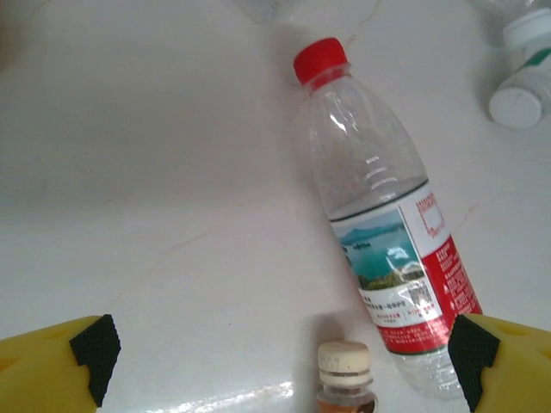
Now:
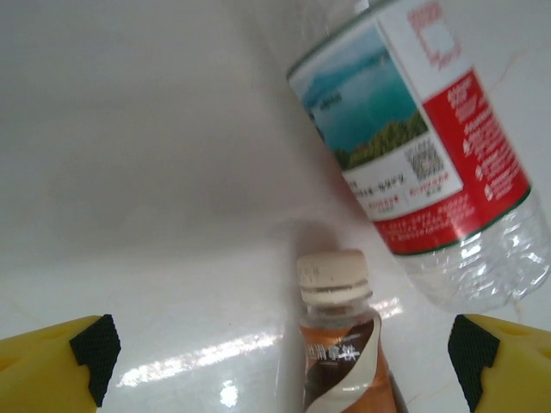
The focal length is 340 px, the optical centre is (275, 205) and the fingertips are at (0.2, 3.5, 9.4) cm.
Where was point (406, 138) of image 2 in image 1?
[409, 279]
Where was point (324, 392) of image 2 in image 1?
out of view
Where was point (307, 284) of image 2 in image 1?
[328, 369]
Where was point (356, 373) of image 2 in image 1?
out of view
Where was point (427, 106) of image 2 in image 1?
[424, 260]
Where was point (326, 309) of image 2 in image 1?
[341, 390]
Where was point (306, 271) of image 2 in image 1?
[329, 359]
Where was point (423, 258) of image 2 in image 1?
[412, 358]
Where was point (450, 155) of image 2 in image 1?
[435, 292]
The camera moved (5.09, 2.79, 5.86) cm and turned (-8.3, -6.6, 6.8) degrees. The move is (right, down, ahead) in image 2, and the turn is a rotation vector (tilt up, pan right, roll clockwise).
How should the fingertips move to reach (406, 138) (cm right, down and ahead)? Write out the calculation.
Match in image 1: (409, 279)
Lens distortion: small
Without the rotation = (409, 279) rotated by (8.3, 6.6, -6.8) degrees = (459, 212)
Parallax in y = 212 − 138 = 74 px
Pixels from centre = 212 − 205 = 7 px
Depth = (focal length × move down − pixels from centre × move ahead) ÷ parallax = (340 × 2.79 − 7 × 5.86) ÷ 74 = (948.6 − 41.02) ÷ 74 = 907.58 ÷ 74 = 12.3 cm
Right of the camera = (x − centre x) × depth ÷ focal length = (406 − 275) × 12.3 ÷ 340 = 4.7 cm
Down from the camera = (y − centre y) × depth ÷ focal length = (138 − 205) × 12.3 ÷ 340 = -2.4 cm
From the fingertips = (right, down, depth) − fingertips = (4.7, -2.4, 12.3) − (0.2, 3.5, 9.4) = (4.5, -5.9, 2.9) cm
Would the fingertips close on that exact spot? no
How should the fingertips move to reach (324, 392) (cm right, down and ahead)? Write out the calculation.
Match in image 1: out of view, so can't triangulate
Estimated depth ≈ 14.1 cm
Right of the camera = (x − centre x) × depth ÷ focal length = (324 − 275) × 14.1 ÷ 340 = 2.0 cm
Down from the camera = (y − centre y) × depth ÷ focal length = (392 − 205) × 14.1 ÷ 340 = 7.8 cm
From the fingertips = (right, down, depth) − fingertips = (2.0, 7.8, 14.1) − (0.2, 3.5, 9.4) = (1.8, 4.3, 4.7) cm
Would the fingertips close on that exact spot? no
